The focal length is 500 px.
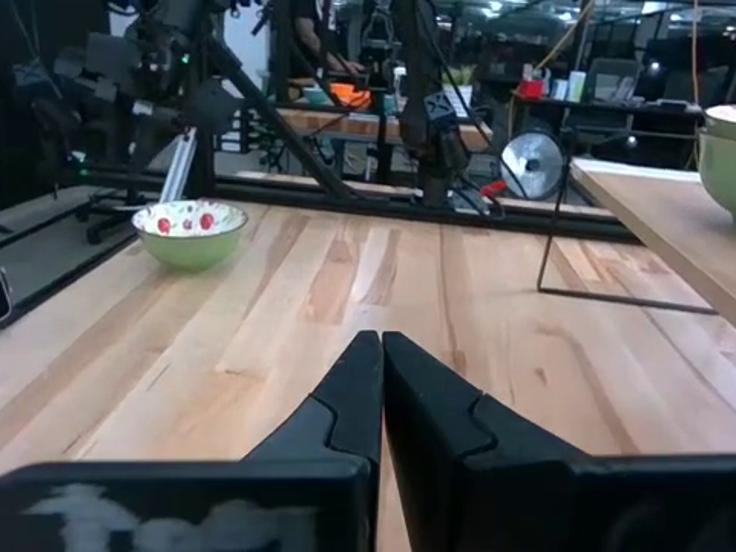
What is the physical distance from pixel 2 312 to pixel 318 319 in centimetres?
26.5

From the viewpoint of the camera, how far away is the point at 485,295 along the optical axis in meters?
0.55

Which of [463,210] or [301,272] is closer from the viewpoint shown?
[301,272]

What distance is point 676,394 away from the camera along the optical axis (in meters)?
0.41

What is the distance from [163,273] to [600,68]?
3561 millimetres

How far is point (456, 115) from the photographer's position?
0.71 metres

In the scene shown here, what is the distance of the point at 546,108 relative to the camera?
3.40m

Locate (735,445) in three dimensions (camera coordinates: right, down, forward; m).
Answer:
(0.259, 0.120, 0.360)

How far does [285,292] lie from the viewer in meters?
0.51

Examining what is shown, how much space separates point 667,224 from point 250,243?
17.78 inches

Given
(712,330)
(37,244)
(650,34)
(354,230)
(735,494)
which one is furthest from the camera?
(650,34)

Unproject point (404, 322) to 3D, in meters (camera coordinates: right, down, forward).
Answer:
(0.034, 0.045, 0.478)

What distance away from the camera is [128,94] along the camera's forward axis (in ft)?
1.64

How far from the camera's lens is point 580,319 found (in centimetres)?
51.5

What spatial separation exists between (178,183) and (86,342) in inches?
14.94

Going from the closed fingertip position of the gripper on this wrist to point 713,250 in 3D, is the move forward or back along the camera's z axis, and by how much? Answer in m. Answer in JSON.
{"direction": "forward", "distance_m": 0.178}

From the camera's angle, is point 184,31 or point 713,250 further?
point 184,31

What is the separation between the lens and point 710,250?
28.7cm

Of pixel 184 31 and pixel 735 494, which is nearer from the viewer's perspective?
pixel 735 494

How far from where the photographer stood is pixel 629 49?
3.27m

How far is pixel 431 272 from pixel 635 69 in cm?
345.2

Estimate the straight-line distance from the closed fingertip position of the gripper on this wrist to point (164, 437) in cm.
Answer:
25.8

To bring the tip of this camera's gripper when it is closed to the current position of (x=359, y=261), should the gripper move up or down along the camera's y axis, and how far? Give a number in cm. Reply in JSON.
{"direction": "up", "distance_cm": 3.6}

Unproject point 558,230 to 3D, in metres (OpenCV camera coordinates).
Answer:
(0.283, -0.067, 0.752)

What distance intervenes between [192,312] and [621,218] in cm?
36.5

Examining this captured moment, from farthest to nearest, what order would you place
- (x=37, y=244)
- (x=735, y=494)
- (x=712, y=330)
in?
(x=37, y=244), (x=712, y=330), (x=735, y=494)

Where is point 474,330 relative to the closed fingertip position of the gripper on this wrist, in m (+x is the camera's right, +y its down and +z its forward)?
(0.095, 0.033, 0.366)
